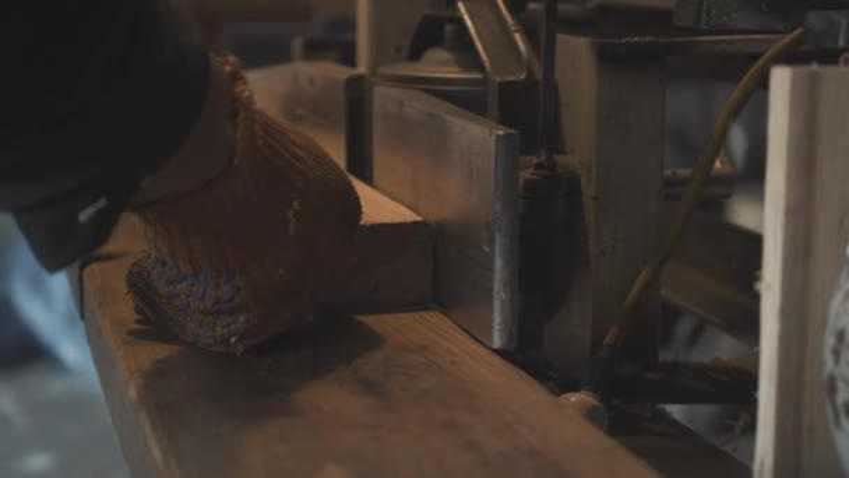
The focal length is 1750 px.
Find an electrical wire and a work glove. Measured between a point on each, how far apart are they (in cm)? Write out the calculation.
Electrical wire: at (691, 196), depth ≈ 99.7 cm
Work glove: at (247, 236), depth ≈ 92.9 cm
Gap in the image plane ≈ 24.7 cm
Depth gap = 99.7 − 92.9 = 6.8 cm
Straight-line distance = √(gap in the image plane² + depth gap²) = √(24.7² + 6.8²) = 25.6 cm
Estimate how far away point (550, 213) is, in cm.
99.9
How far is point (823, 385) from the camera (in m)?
0.757
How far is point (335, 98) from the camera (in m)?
1.254
